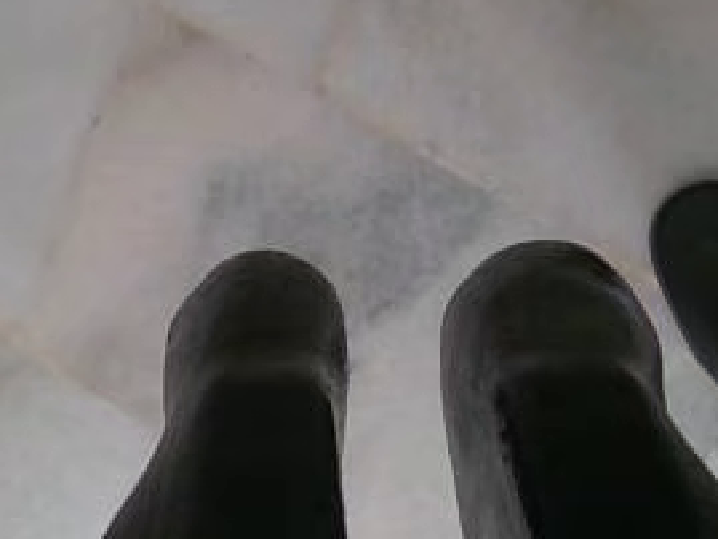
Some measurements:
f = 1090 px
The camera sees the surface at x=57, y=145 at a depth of 66.5 cm.
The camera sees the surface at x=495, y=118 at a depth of 60.9 cm.
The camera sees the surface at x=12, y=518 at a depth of 71.3 cm.
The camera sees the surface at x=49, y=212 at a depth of 67.4 cm.
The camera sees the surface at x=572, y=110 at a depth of 60.0 cm.
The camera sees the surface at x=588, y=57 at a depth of 59.4 cm.
